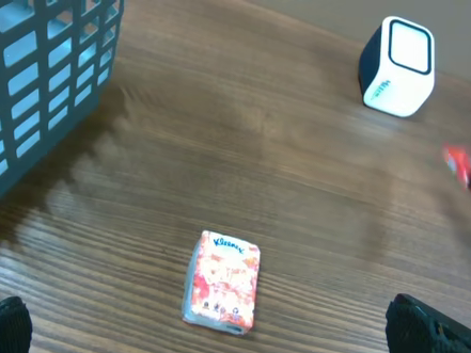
> At which pixel can you see a tissue pack, and how far away, in m?
(x=223, y=279), 0.27 meters
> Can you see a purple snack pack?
nope
